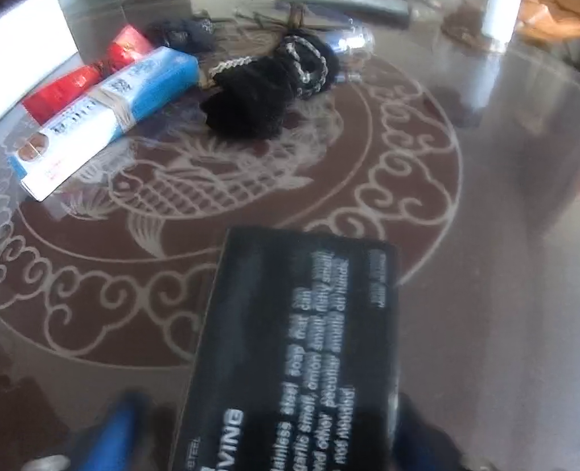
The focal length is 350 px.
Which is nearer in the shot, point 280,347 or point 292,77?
point 280,347

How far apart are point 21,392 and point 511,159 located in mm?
306

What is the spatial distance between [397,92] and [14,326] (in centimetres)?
27.9

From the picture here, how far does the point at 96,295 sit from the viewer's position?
0.464ft

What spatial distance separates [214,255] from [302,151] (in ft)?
0.257

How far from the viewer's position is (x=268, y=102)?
0.577 ft

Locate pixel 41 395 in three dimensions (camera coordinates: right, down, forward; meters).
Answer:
(-0.109, 0.066, 0.113)

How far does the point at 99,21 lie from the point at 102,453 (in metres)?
0.593

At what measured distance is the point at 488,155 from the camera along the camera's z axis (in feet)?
0.643

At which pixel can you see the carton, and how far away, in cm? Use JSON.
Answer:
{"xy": [114, 107], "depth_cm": 19.1}

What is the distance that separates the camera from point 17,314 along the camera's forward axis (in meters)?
0.136

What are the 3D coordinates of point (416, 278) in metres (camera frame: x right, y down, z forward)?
(0.055, 0.017, 0.144)

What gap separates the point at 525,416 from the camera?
0.107 m

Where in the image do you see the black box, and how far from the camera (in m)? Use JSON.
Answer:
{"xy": [287, 400], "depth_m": 0.086}

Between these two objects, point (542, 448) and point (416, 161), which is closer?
point (542, 448)

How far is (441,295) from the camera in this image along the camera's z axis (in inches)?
5.50

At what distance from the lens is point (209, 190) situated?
17.5 cm

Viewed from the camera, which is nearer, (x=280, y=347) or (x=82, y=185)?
(x=280, y=347)

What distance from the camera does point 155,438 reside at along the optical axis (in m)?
0.106
